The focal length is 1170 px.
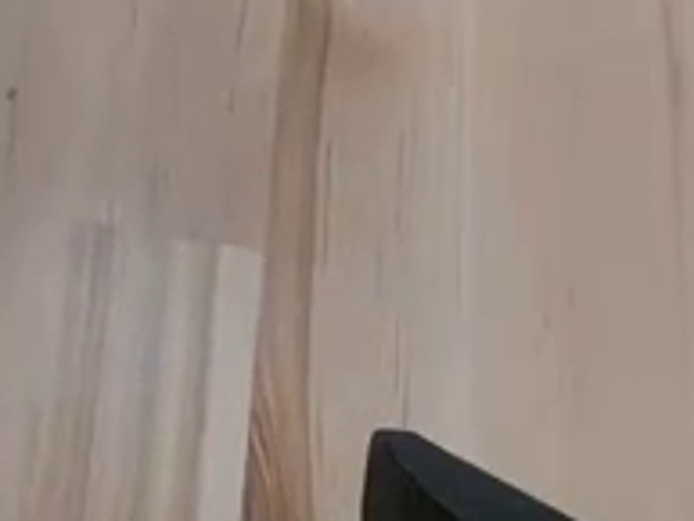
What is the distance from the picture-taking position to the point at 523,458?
0.795 feet

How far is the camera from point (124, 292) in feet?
0.769

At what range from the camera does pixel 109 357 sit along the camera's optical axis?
229 mm

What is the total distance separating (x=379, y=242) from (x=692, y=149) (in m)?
0.077

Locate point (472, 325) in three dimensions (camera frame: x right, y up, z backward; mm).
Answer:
(24, -13, -251)

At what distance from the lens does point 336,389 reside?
238mm

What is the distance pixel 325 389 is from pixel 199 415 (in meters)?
0.026

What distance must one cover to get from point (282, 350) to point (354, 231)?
0.031 meters

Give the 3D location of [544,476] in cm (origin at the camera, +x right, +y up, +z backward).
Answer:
(3.7, -4.2, -24.2)

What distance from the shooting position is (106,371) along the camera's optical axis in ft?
0.746

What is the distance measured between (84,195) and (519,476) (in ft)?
0.341

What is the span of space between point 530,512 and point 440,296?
0.528 ft

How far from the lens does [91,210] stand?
0.240 metres

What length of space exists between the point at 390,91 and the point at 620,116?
5.2 centimetres

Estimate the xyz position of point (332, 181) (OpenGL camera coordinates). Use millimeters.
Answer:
(-4, 17, -256)

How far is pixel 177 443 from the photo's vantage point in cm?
22.5

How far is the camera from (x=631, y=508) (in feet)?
0.801

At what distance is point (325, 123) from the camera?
0.858ft
